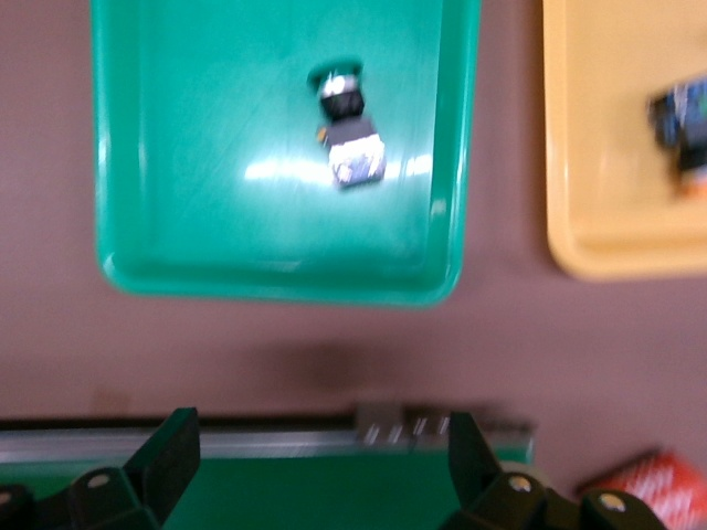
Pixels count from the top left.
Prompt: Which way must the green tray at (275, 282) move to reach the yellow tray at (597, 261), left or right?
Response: right

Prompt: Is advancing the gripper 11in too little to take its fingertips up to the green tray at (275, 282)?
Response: no

